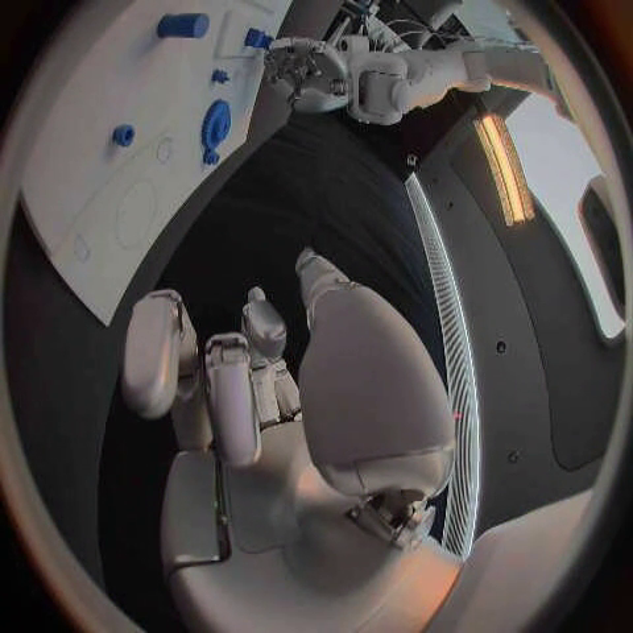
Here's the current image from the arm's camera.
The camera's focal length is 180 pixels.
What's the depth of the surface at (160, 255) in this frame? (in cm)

Approx. 21.8 cm.

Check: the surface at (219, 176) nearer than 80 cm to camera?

Yes.

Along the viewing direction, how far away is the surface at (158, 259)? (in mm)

Approx. 217 mm.

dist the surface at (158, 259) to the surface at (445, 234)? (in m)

Approx. 2.599 m.

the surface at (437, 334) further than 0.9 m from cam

Yes.

